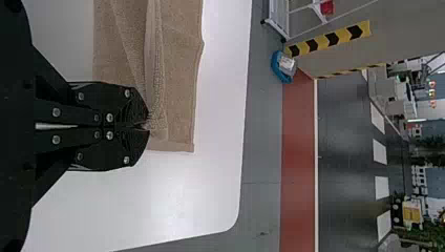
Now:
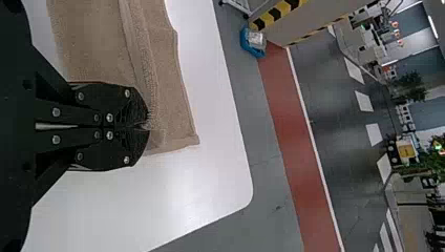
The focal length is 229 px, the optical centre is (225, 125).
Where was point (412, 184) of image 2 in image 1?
[409, 250]
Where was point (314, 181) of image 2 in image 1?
[306, 217]
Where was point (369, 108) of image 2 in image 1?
[383, 160]
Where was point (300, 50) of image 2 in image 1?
[328, 86]
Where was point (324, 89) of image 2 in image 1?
[342, 129]
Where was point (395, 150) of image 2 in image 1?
[399, 210]
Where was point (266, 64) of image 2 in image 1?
[290, 90]
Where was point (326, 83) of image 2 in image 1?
[346, 124]
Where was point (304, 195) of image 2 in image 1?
[293, 229]
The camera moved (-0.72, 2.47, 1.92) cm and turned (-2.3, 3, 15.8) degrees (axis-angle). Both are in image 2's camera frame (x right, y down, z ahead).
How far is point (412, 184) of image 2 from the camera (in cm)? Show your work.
In image 1: (409, 250)
Lens distortion: small
Without the rotation = (409, 250) rotated by (2.3, -3, -15.8) degrees = (411, 184)
Disparity in x = 411 − 412 = -1 px, too small to triangulate
Estimated depth ≈ 721.7 cm
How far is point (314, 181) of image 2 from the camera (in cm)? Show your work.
In image 1: (306, 217)
Lens distortion: small
Without the rotation = (306, 217) rotated by (2.3, -3, -15.8) degrees = (312, 182)
Disparity in x = 312 − 314 = -2 px, too small to triangulate
Estimated depth ≈ 260.9 cm
